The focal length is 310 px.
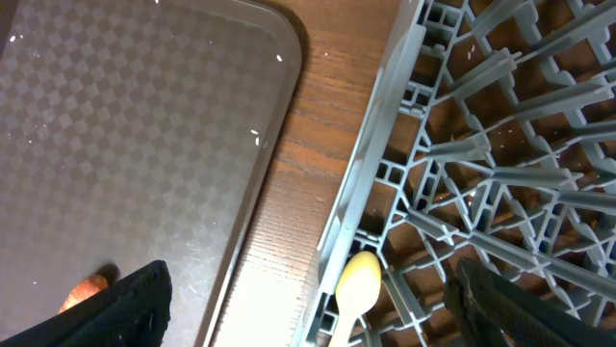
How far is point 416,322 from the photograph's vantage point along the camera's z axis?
0.209 m

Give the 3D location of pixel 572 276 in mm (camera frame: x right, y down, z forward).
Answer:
(199, 77, 230)

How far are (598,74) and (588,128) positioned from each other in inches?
1.77

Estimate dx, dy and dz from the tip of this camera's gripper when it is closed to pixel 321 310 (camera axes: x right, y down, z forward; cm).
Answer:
(1.1, 5.2, 10.0)

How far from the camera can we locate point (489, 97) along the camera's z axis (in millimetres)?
255

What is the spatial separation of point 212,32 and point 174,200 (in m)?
0.156

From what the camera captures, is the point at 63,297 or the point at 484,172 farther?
the point at 63,297

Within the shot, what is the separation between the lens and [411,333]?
265mm

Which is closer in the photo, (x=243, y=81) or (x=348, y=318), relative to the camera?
(x=348, y=318)

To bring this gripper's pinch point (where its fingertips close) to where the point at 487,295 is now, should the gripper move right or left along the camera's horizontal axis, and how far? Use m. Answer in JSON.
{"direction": "right", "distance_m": 0.043}

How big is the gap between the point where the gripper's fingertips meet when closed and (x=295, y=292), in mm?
199

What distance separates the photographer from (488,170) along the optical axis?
0.801ft

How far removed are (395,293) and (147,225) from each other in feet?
0.733

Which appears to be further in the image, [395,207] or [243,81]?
[243,81]

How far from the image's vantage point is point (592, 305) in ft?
0.783

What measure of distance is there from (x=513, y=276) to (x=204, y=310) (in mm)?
262

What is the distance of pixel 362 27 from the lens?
0.271 metres

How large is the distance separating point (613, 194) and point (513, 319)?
25.5cm

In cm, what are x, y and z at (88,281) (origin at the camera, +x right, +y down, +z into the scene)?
(-19.2, 9.7, 27.4)

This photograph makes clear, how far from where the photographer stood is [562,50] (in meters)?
0.225

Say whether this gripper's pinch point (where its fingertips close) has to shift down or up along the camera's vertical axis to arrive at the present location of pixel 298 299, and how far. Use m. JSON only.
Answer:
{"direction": "down", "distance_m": 0.079}

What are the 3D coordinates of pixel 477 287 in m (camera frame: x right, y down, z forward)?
(0.043, 0.029, 0.077)

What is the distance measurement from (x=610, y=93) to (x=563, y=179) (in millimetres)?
51

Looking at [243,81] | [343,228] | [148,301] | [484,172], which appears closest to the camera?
[148,301]

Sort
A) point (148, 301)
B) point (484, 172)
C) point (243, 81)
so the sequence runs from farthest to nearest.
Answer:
point (243, 81)
point (484, 172)
point (148, 301)

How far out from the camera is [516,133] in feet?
0.834

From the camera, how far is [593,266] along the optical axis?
0.241 metres
